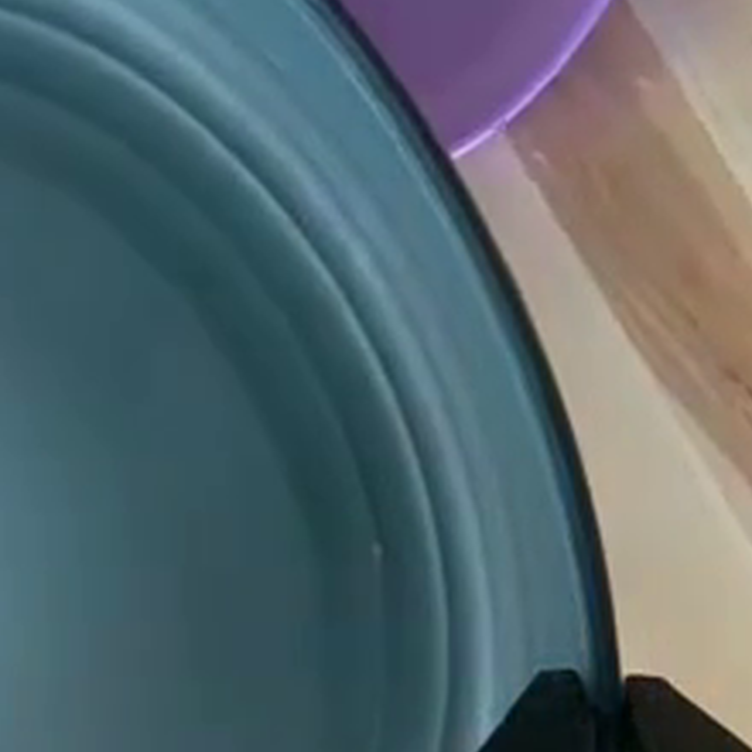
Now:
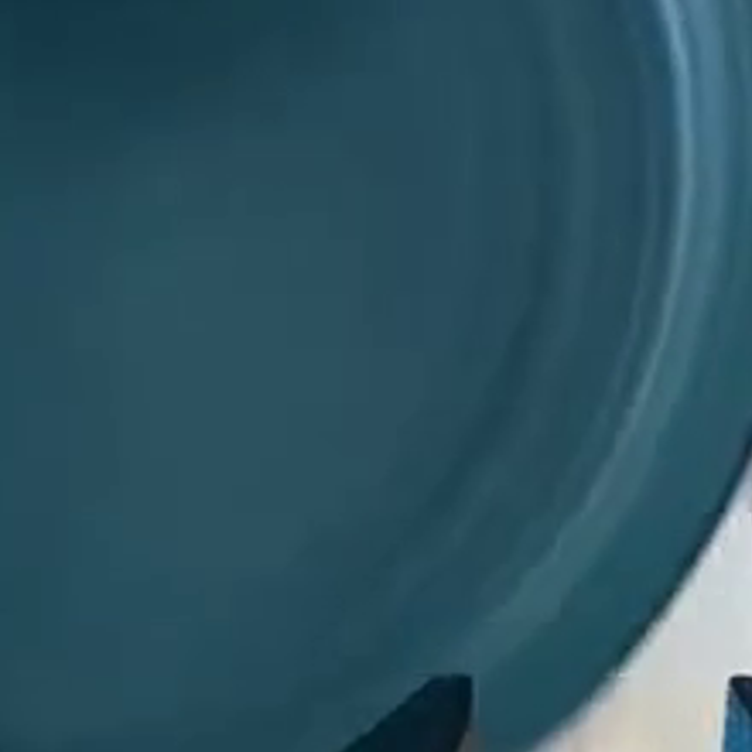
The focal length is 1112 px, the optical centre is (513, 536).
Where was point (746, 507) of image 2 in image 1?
[613, 335]
